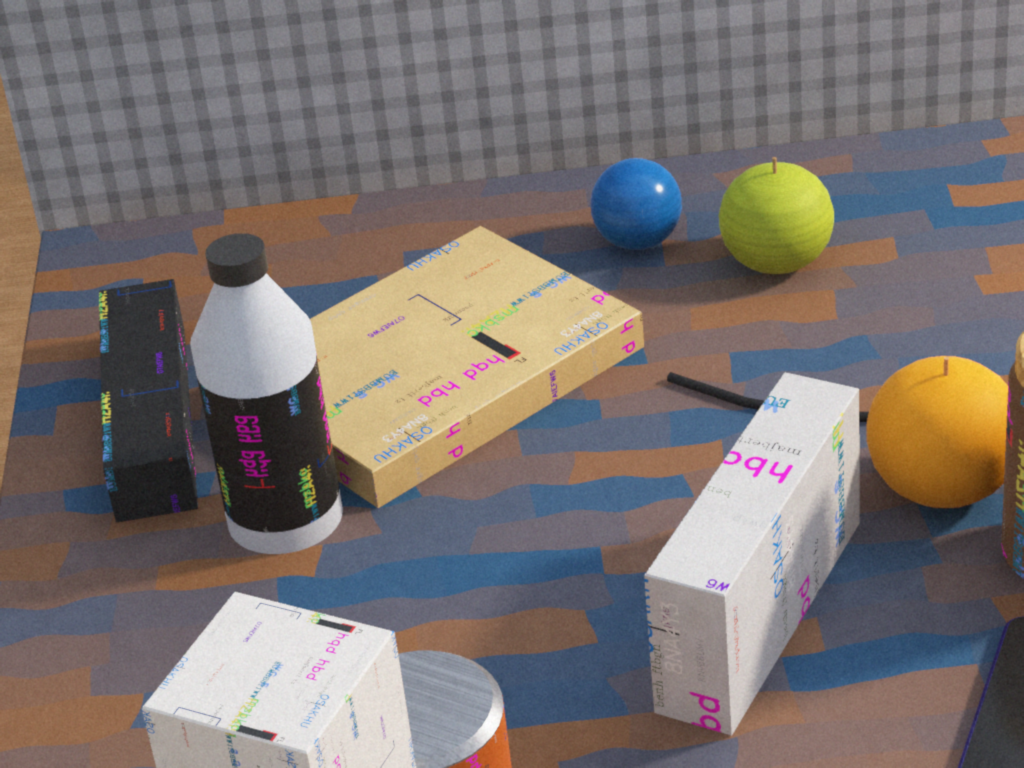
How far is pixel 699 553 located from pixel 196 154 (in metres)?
0.61

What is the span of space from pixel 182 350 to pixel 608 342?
252 millimetres

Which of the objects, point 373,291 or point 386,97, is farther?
point 386,97

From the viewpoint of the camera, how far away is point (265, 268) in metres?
1.19

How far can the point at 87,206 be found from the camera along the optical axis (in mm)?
1594

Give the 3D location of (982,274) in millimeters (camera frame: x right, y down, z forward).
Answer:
(283, -66, 1415)

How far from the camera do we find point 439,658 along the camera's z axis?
1021 millimetres

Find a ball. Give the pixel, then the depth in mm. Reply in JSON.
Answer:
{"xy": [636, 204], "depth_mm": 1433}

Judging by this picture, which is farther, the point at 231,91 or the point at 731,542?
the point at 231,91

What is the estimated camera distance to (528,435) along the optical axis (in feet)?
4.35

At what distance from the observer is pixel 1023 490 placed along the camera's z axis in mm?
1154

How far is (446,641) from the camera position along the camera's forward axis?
1.19m

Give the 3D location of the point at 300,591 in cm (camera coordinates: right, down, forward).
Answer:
(-11.1, 10.9, 123.5)

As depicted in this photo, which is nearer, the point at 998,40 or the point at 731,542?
the point at 731,542

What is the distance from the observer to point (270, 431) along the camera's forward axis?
1214 mm

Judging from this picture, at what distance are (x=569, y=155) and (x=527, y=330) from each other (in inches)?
10.54

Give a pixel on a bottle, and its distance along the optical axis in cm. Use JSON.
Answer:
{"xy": [264, 405], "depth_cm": 120.4}

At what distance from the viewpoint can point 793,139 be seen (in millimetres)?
1606

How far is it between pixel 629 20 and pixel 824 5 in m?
0.13
